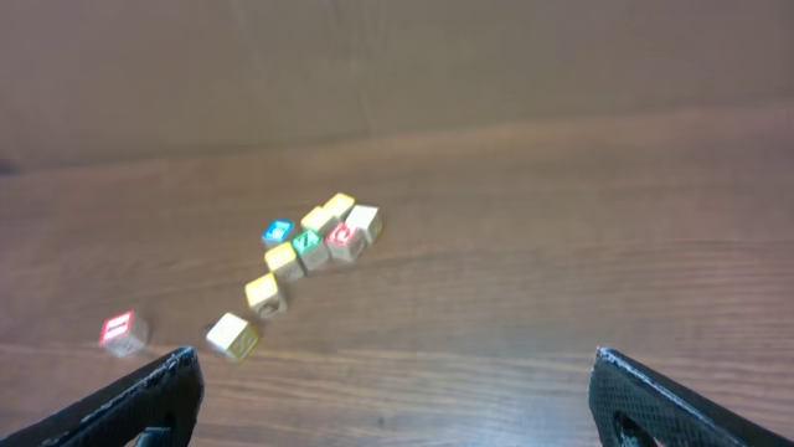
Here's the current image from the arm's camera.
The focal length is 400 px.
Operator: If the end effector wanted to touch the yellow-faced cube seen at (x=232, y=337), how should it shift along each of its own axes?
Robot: You'd move 15.2cm left, 18.2cm down and 22.3cm forward.
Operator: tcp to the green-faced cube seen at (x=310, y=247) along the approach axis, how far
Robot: I'd say 31.7cm.
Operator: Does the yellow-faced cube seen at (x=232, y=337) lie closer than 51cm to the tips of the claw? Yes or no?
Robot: Yes
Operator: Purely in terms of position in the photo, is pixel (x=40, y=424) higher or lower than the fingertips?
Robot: In the photo, pixel (x=40, y=424) appears lower than the fingertips.
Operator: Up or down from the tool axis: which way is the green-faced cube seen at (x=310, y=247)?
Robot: Shift down.
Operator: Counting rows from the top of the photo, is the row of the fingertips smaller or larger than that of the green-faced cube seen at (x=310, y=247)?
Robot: The row number is larger for the fingertips.
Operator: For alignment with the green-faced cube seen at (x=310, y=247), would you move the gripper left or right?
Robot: left
